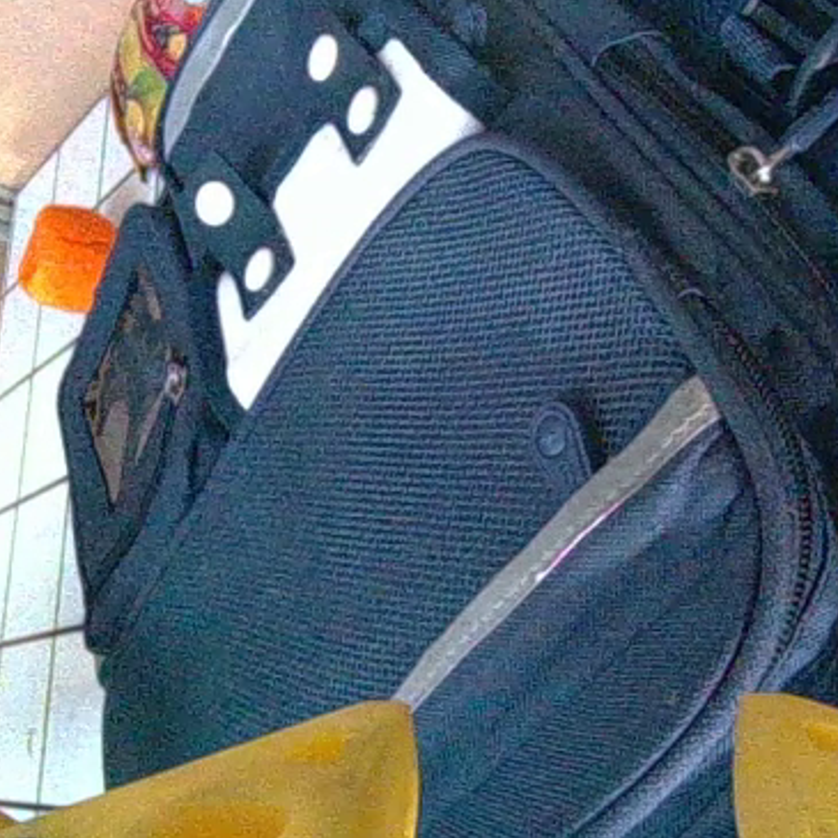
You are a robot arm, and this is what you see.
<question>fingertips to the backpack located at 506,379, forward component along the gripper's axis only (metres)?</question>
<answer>Roughly 0.108 m.</answer>
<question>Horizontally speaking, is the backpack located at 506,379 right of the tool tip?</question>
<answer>No.</answer>
